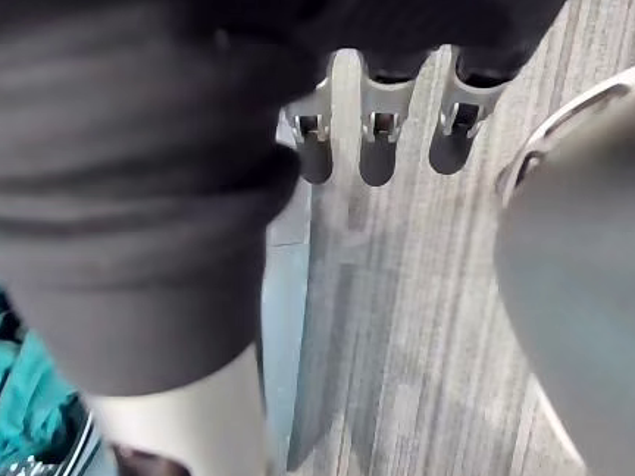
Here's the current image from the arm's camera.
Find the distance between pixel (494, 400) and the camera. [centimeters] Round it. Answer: Close to 58 centimeters.
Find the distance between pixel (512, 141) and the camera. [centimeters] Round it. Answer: Close to 53 centimeters.
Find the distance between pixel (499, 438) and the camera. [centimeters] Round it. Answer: Close to 58 centimeters.
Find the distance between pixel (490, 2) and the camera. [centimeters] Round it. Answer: Close to 7 centimeters.
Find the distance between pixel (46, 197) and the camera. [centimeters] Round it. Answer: Close to 5 centimeters.
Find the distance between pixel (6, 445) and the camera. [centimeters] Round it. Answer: Close to 39 centimeters.
